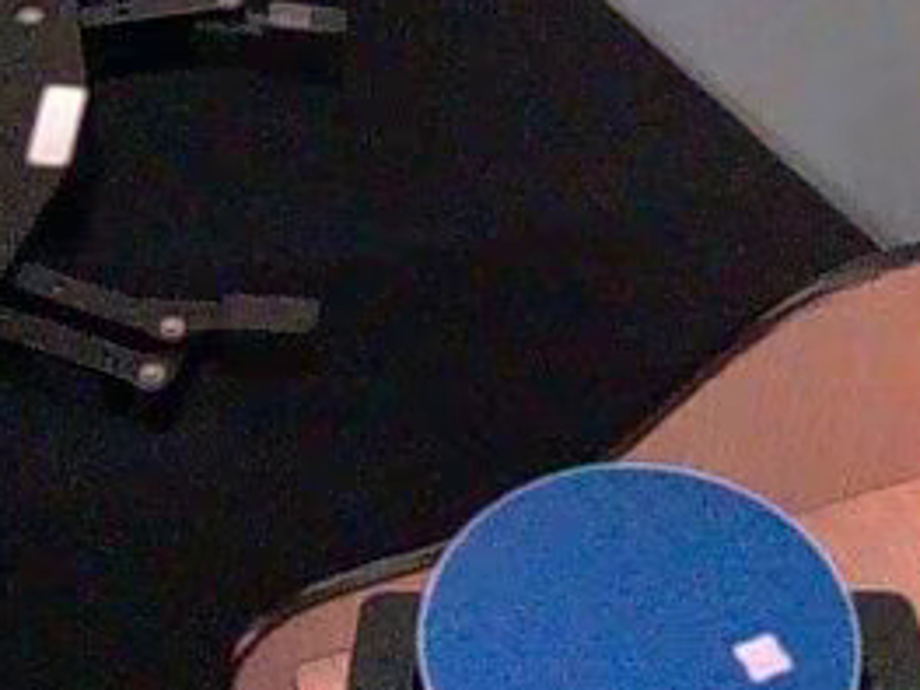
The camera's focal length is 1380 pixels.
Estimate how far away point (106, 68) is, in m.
0.306
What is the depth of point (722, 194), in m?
0.522
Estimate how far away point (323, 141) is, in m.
0.543
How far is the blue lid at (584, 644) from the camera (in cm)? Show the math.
Real size ≈ 4.6 cm
Edge pixels: (421, 644), (858, 644)
Size in pixels = 858 − 421 = 437 px
Distance from the camera = focal length × real size / size in pixels = 1380 × 4.6 / 437 = 14.5 cm
